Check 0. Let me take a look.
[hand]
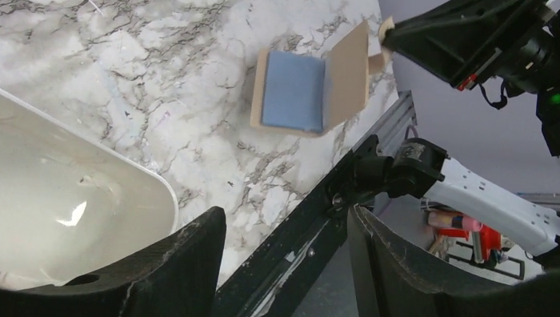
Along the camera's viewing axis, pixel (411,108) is eighty-two centimetres out.
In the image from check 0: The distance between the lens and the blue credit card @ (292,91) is forty centimetres.
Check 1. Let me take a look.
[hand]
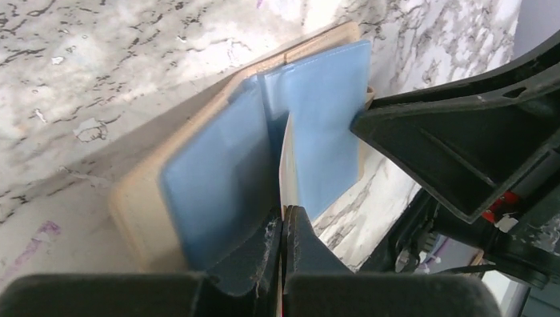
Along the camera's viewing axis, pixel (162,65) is twelve centimetres out.
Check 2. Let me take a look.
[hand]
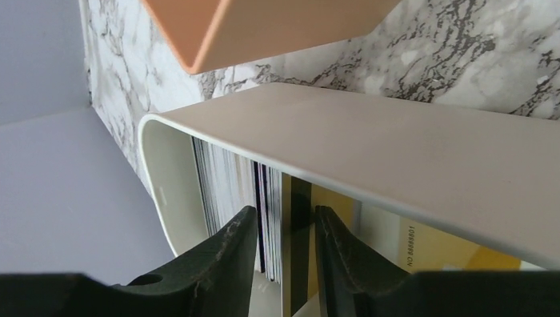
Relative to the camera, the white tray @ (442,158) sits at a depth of ten centimetres.
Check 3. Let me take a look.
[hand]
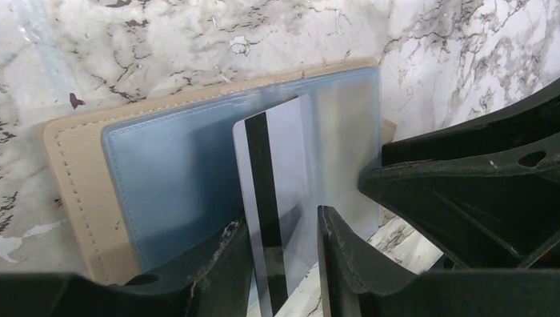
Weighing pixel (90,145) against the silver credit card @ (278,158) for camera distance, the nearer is pixel (90,145).
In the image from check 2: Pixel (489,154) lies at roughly ten centimetres from the camera.
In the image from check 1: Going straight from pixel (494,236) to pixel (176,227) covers thirty-two centimetres.
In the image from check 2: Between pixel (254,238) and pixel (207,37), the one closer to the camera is pixel (207,37).
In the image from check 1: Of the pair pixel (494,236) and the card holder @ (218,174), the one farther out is pixel (494,236).
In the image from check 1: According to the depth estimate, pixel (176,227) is thirteen centimetres from the camera.
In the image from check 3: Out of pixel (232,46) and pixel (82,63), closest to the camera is pixel (82,63).
